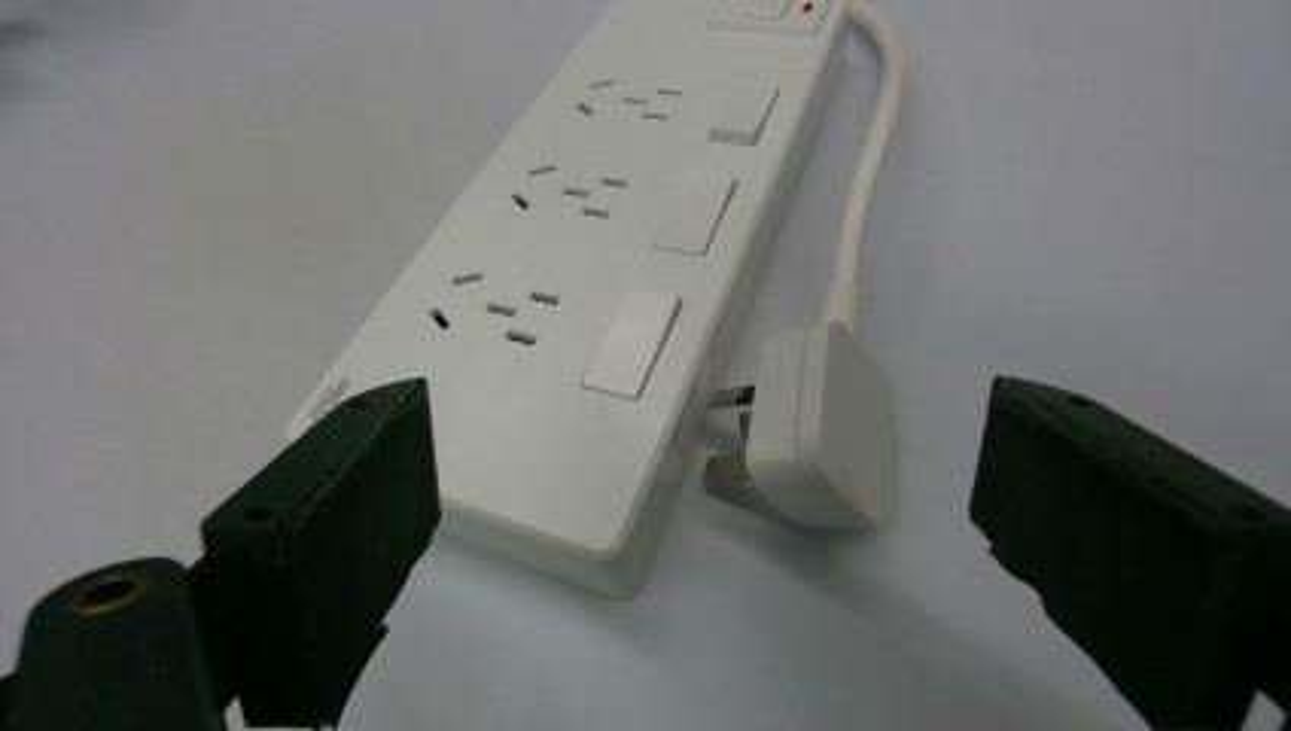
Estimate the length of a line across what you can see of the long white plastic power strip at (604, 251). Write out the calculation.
Physical size: about 8.8 cm
Edges: (460, 196), (747, 307)
Size in the image = sqrt((747 - 460)^2 + (307 - 196)^2) = 308 px
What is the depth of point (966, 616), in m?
0.132
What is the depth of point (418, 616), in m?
0.146
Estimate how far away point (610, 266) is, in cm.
16.7
